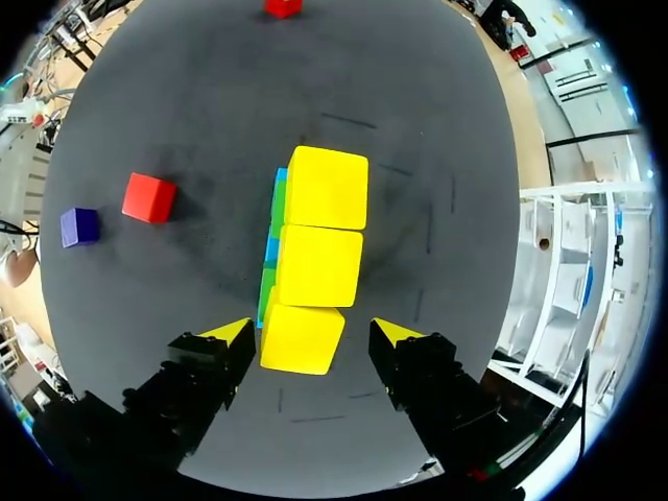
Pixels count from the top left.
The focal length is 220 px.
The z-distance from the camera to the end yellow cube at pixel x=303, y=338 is 83 mm.
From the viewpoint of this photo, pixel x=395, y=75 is 176 mm away.
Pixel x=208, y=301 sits 154 mm from the camera.
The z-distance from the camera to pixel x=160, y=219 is 131 mm.
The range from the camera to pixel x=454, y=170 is 198 mm.
